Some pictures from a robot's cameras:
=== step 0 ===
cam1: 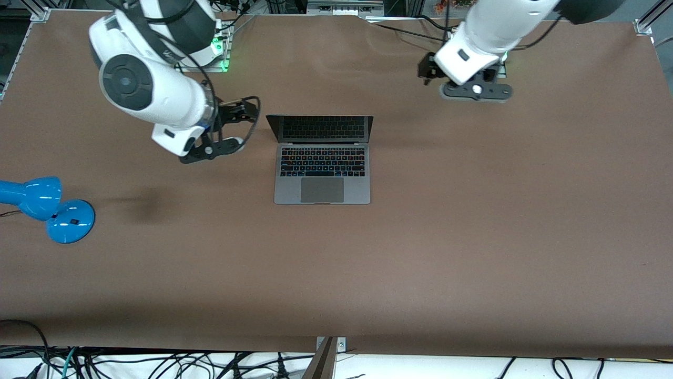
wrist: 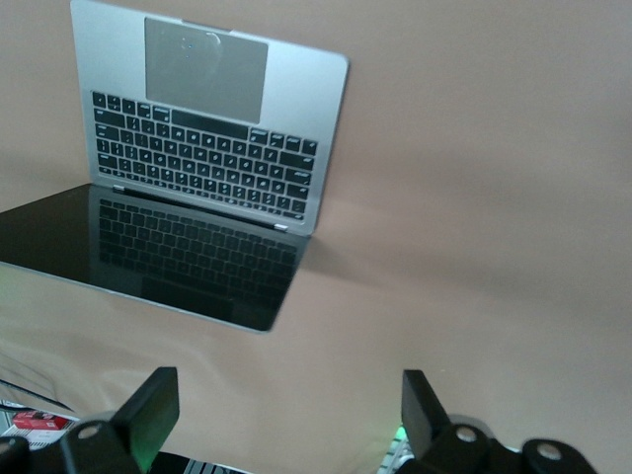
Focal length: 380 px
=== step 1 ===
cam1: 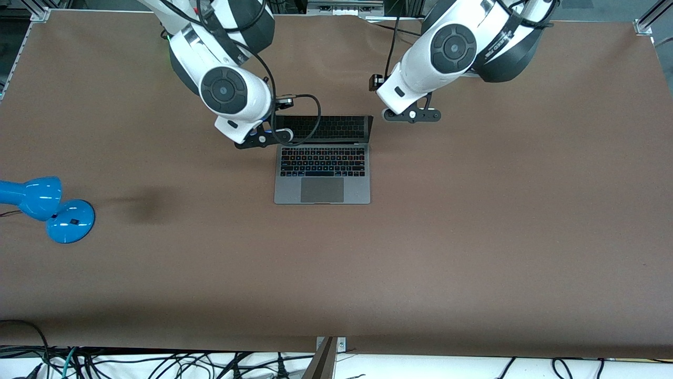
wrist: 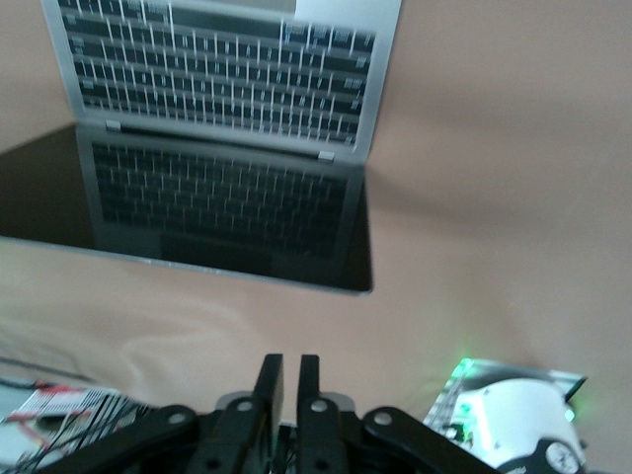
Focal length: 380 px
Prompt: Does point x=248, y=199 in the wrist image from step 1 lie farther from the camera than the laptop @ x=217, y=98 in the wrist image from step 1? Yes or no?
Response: no

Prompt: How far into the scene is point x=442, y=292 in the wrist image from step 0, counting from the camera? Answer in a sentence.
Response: Point x=442, y=292 in the wrist image from step 0 sits about 50.2 centimeters away.

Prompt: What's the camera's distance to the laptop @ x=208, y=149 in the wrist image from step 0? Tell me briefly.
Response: Somewhere near 45.5 centimeters.

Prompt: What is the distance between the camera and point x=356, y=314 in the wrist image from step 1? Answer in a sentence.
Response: I'd estimate 53.5 centimeters.

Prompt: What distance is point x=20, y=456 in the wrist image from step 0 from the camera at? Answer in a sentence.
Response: I'd say 9.7 centimeters.

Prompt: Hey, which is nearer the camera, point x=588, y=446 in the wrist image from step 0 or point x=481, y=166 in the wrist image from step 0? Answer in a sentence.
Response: Point x=481, y=166 in the wrist image from step 0 is nearer.

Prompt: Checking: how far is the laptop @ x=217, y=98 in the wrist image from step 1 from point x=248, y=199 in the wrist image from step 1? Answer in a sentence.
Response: That's roughly 12.4 centimeters.

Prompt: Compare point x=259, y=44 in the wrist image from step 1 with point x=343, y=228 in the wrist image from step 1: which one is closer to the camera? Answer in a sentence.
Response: Point x=343, y=228 in the wrist image from step 1 is nearer.

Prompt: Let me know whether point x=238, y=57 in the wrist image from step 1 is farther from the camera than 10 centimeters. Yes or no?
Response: yes

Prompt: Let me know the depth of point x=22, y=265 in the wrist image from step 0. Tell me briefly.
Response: 32.4 centimeters.

